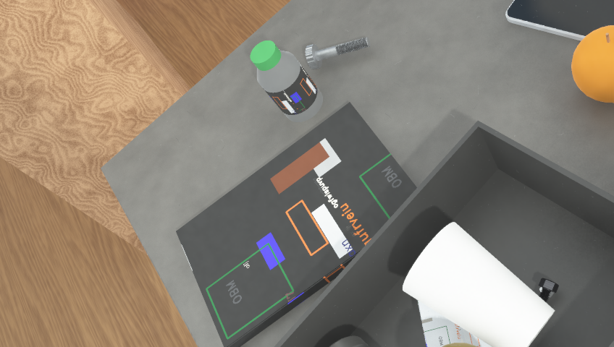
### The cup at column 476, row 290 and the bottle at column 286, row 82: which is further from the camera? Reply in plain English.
The bottle, I'd say.

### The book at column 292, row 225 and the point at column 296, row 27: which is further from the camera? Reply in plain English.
The point at column 296, row 27, I'd say.

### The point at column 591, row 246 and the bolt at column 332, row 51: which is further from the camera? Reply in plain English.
The bolt at column 332, row 51, I'd say.

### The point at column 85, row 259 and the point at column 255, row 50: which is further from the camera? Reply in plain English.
The point at column 85, row 259, I'd say.

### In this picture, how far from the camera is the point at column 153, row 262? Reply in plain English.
31.2 inches, roughly.

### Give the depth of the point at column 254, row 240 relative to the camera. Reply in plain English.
Around 28.6 inches.

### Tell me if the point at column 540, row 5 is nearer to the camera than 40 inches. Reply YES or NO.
YES.

